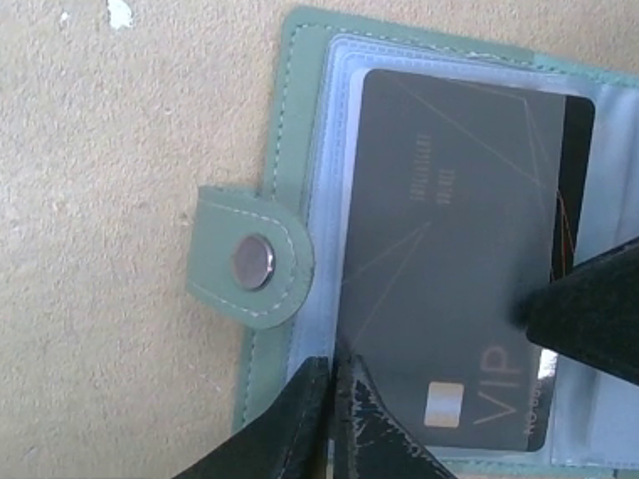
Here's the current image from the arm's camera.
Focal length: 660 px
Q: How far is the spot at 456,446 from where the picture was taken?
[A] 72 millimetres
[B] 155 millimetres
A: [B]
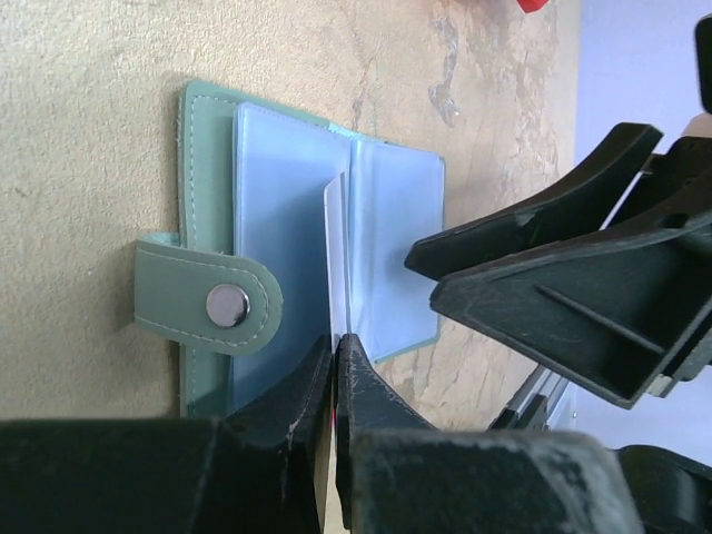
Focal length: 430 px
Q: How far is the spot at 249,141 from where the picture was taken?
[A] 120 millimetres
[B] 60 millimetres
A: [A]
